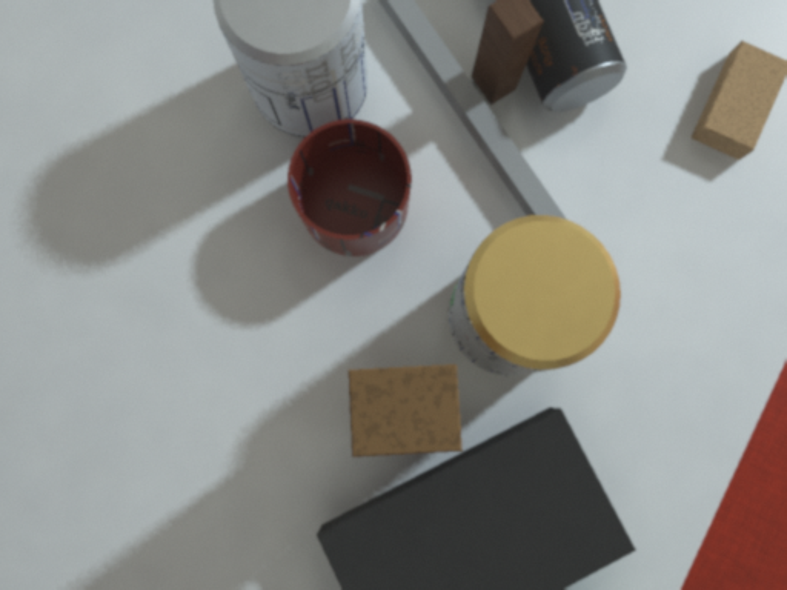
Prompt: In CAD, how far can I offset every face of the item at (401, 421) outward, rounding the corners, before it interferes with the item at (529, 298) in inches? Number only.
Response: 0.8

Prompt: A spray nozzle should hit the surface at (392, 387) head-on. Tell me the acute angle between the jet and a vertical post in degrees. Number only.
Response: 0

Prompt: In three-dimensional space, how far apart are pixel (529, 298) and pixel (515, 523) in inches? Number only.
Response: 5.4

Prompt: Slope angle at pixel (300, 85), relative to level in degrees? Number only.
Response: 90

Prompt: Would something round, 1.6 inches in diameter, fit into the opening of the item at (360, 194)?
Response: yes

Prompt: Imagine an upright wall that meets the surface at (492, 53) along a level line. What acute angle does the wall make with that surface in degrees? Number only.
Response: 0

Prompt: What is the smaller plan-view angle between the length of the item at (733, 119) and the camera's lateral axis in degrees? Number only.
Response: 64

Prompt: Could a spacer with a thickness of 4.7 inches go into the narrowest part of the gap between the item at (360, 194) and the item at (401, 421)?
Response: no

